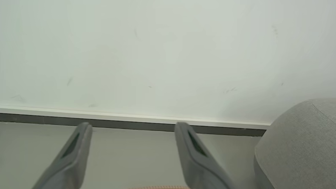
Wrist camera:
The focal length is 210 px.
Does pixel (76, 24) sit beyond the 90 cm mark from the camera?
no
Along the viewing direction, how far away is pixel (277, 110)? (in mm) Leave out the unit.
922
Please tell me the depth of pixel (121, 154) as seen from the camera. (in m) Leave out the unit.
0.703
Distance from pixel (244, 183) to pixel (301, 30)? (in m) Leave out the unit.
0.526
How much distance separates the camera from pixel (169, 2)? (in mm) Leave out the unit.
618
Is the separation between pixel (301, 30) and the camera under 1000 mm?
yes
